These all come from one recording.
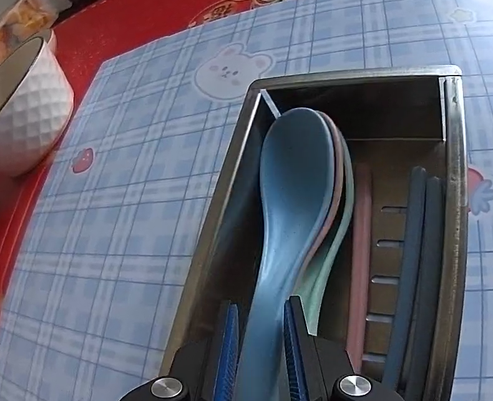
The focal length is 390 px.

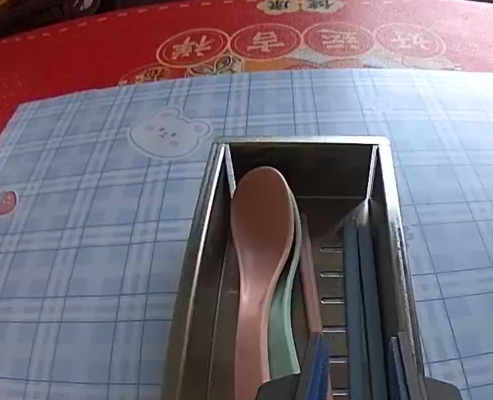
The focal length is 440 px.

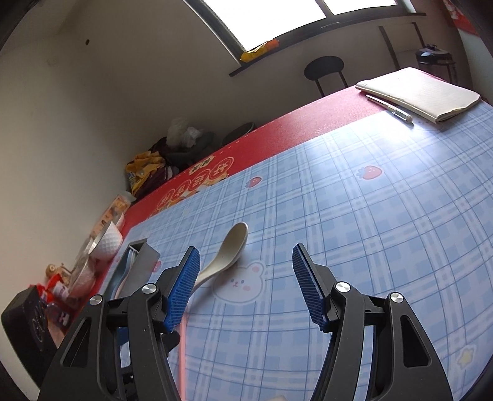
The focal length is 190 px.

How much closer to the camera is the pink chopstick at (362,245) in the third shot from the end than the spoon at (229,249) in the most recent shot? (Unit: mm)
57
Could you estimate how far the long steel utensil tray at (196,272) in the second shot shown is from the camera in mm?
183
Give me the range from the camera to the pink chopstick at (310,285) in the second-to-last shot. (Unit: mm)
210
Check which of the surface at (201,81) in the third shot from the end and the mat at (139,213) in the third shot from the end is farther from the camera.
surface at (201,81) in the third shot from the end
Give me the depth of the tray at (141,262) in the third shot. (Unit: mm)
282
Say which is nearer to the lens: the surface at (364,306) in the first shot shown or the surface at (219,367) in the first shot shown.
surface at (219,367) in the first shot shown
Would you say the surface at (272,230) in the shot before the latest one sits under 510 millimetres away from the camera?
Yes.
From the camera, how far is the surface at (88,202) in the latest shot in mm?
773
